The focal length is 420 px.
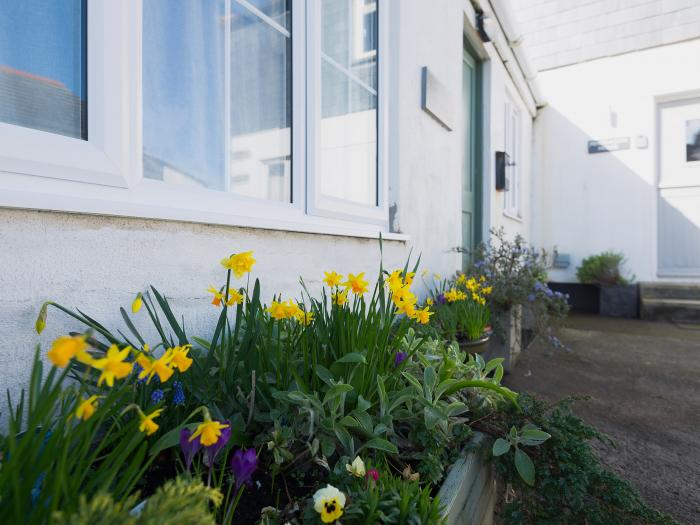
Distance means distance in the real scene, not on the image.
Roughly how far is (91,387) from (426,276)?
219 centimetres

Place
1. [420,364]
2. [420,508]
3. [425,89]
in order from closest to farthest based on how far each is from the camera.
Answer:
[420,508]
[420,364]
[425,89]

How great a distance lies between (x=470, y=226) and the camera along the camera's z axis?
4258 mm

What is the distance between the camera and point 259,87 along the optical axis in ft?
5.72

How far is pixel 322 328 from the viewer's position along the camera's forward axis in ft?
3.99

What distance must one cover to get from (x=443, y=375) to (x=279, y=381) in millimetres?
542

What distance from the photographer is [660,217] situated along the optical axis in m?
6.11

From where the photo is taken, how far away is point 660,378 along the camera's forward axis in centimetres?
295

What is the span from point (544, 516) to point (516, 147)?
543 cm

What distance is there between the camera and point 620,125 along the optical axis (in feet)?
20.1

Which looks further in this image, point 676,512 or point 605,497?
point 676,512

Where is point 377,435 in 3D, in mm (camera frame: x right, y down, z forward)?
(69, 434, 1064)

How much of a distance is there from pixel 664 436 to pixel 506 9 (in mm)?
3991

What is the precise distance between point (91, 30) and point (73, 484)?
111 cm

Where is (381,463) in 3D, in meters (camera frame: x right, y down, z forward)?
(0.08, 0.49, 1.04)

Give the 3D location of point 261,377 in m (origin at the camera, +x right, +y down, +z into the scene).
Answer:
(-0.22, 0.29, 1.07)

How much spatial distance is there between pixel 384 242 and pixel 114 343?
159 centimetres

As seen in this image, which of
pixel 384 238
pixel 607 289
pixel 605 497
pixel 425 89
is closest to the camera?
pixel 605 497

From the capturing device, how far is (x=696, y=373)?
3.06 meters

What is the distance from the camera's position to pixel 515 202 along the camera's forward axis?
5.73m

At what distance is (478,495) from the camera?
3.76 ft

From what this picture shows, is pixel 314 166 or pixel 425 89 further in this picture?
pixel 425 89

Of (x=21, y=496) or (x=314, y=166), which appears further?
(x=314, y=166)
